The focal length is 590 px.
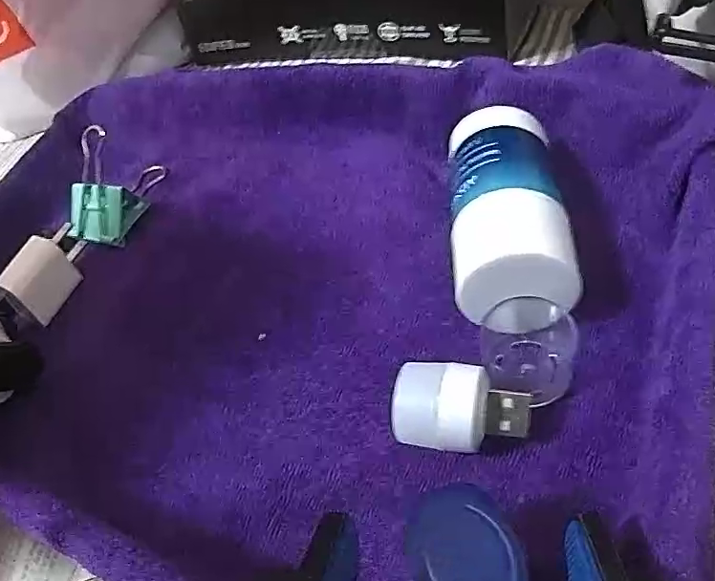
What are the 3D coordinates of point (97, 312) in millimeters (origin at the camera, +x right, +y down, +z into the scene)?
(-110, 6, 232)

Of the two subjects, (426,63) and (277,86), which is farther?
(426,63)

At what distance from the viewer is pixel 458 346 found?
17.7 cm

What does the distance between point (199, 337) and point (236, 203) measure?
0.235 feet

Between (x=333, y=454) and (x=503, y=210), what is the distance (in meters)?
0.085

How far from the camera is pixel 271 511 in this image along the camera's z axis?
157 mm

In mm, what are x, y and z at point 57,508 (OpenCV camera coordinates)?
(-83, 54, 136)

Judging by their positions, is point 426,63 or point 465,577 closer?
point 465,577

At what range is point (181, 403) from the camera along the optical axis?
0.189 meters

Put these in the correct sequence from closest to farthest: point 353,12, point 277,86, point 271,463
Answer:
point 271,463
point 277,86
point 353,12

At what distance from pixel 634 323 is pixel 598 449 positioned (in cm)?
4.5

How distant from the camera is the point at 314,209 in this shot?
23.5 cm

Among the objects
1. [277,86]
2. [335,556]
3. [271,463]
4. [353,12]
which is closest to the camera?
[335,556]

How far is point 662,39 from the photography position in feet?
0.537

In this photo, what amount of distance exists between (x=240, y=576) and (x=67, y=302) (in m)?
0.156

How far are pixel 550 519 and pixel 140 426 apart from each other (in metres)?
0.135

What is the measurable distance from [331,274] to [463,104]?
85 mm

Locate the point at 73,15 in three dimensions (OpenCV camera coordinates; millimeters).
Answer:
(-185, -177, 314)

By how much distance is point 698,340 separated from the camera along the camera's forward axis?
0.413ft

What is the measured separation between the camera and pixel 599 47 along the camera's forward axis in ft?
0.717

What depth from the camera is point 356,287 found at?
7.99 inches

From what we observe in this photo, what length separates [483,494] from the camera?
0.114m

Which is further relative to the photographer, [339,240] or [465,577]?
[339,240]
